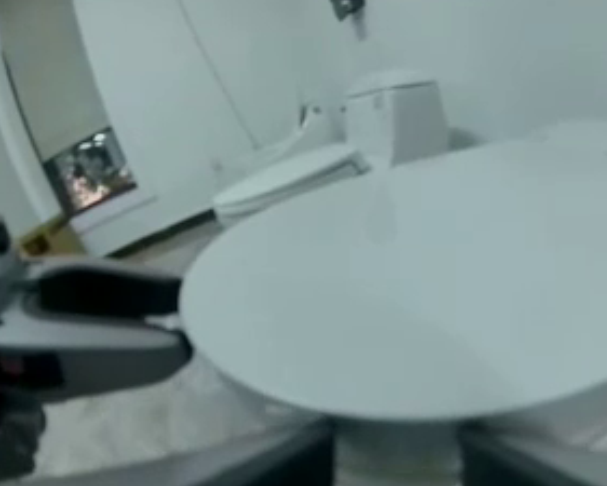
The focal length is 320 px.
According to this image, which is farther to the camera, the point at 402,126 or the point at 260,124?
the point at 260,124

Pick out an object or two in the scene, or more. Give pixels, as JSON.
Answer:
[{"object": "toilet lid", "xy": [495, 279]}]

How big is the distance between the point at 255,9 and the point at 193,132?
40.16 inches

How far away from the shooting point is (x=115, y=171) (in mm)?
2547

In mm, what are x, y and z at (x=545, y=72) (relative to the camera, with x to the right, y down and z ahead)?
(558, -437, 599)

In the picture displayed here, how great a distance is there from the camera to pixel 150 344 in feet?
0.476

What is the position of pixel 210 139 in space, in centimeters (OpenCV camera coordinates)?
(-72.3, -78.5, 250.2)

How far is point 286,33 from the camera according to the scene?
230.5 centimetres

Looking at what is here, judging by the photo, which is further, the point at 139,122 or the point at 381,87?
the point at 139,122

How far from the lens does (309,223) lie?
0.737 feet

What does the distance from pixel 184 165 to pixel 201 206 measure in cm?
34.5

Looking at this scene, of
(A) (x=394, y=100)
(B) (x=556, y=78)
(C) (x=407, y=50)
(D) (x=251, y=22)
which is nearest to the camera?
(B) (x=556, y=78)

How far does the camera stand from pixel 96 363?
0.434ft

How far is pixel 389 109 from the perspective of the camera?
2.764 feet

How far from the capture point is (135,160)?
244.3 cm

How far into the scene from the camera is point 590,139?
0.347m

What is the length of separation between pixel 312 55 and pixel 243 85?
56.2cm

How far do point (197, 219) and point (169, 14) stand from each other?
1.558m
